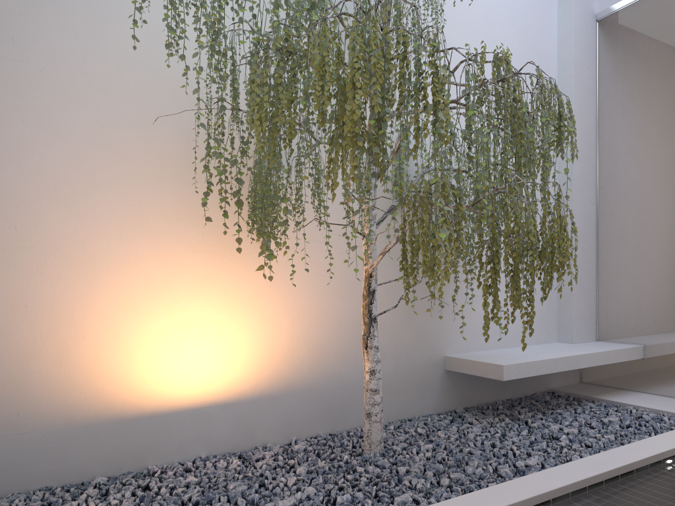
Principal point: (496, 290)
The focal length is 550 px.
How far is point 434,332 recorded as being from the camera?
403cm

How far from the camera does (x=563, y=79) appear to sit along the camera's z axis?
4712 millimetres

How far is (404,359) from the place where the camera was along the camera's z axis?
153 inches

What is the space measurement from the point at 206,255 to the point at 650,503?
265 cm

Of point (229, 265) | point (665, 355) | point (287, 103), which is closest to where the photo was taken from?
point (287, 103)

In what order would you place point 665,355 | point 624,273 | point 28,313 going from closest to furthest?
1. point 28,313
2. point 665,355
3. point 624,273

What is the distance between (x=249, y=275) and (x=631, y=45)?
11.2 feet

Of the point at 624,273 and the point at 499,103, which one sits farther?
the point at 624,273

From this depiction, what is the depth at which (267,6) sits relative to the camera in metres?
3.29

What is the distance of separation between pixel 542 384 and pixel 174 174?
3.10 meters

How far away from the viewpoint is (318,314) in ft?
11.5

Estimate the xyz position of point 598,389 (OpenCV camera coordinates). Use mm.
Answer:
(892, 831, 4639)

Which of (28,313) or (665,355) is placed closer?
(28,313)

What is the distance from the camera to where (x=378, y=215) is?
374cm

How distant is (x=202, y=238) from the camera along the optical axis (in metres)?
3.08

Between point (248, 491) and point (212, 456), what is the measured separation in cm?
70

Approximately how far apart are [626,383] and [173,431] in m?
3.25

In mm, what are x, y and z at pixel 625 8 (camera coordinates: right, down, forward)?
(1044, -2315, 4555)

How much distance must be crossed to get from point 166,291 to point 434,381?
183cm

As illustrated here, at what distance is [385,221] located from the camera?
12.4ft

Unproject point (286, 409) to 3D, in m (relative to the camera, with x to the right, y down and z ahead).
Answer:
(-1.25, 0.73, 3.38)

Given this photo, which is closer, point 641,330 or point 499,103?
point 499,103

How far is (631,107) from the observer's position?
4.52 m
